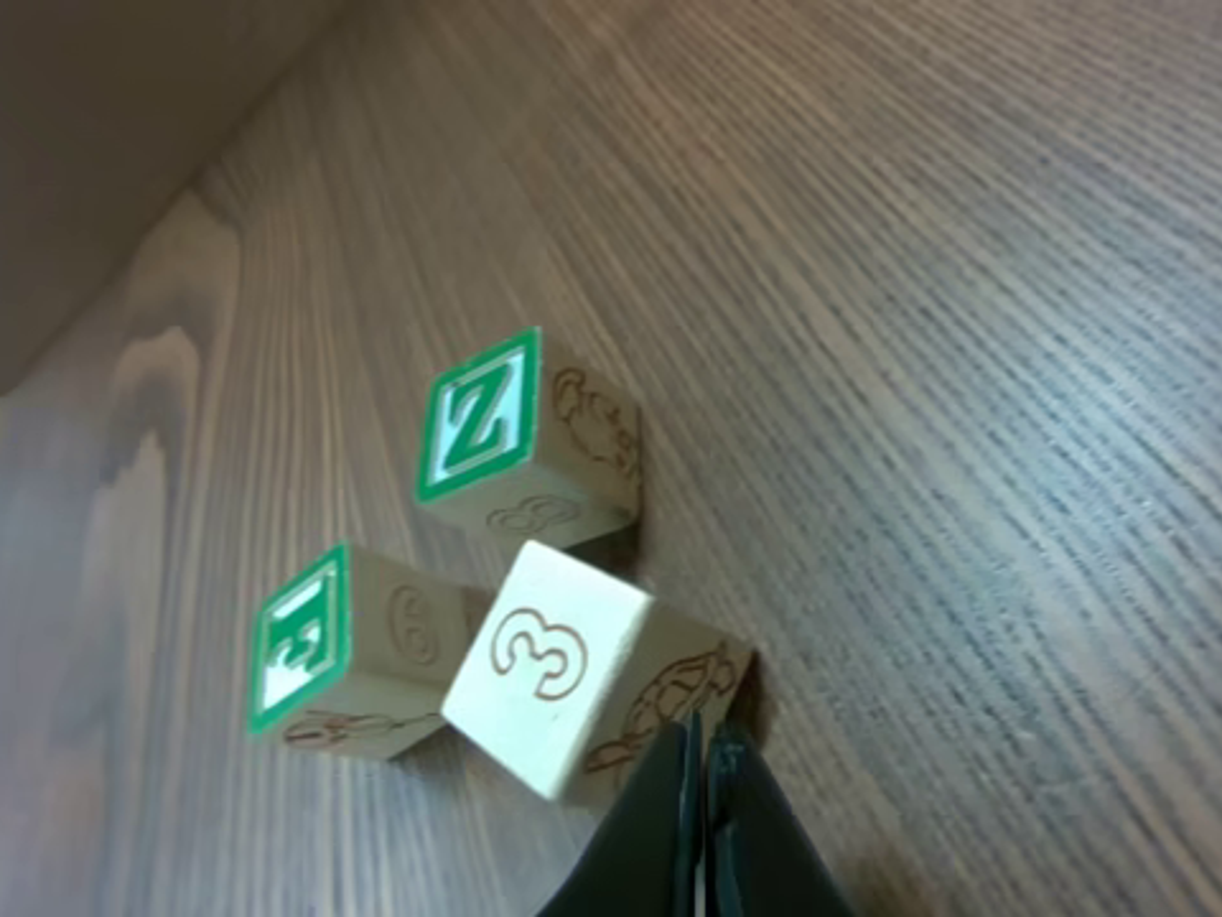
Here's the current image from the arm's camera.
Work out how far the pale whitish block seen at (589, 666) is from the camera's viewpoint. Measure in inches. From where the picture was taken, the pale whitish block seen at (589, 666) is about 4.5 inches away.
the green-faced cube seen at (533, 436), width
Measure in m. The real width of the green-faced cube seen at (533, 436) is roughly 0.042 metres.
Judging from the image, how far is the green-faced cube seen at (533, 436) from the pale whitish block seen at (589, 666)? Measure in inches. The actual distance between the green-faced cube seen at (533, 436) and the pale whitish block seen at (589, 666) is close to 1.8 inches.
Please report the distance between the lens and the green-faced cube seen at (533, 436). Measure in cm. Relative to the camera, the green-faced cube seen at (533, 436) sits at a depth of 14.2 centimetres.
